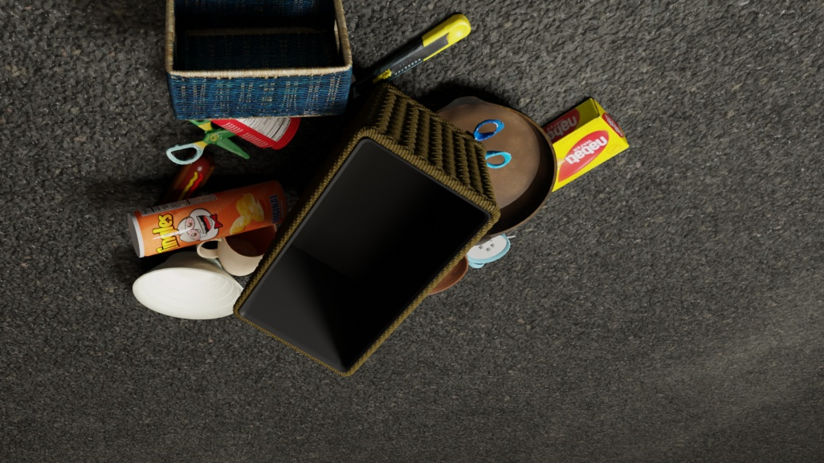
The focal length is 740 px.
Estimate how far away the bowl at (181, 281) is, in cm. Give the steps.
Edges: (132, 288), (243, 288)
Physical size across the line of sight ≈ 17.7 cm
Apparent size = 243 - 132 = 111 px
Depth = focal length * physical size / apparent size = 740 * 17.7 / 111 = 118.0 cm
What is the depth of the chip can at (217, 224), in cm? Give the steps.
Edges: (130, 237), (286, 199)
Physical size across the line of sight ≈ 22.0 cm
Apparent size = sqrt((286 - 130)^2 + (237 - 199)^2) = 161 px
Depth = focal length * physical size / apparent size = 740 * 22.0 / 161 = 101.1 cm
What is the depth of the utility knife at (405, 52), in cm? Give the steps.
Edges: (350, 95), (469, 21)
Physical size across the line of sight ≈ 17.2 cm
Apparent size = sqrt((469 - 350)^2 + (95 - 21)^2) = 140 px
Depth = focal length * physical size / apparent size = 740 * 17.2 / 140 = 90.9 cm
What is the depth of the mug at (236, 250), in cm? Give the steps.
Edges: (196, 251), (276, 231)
Physical size across the line of sight ≈ 12.4 cm
Apparent size = sqrt((276 - 196)^2 + (251 - 231)^2) = 82 px
Depth = focal length * physical size / apparent size = 740 * 12.4 / 82 = 111.9 cm
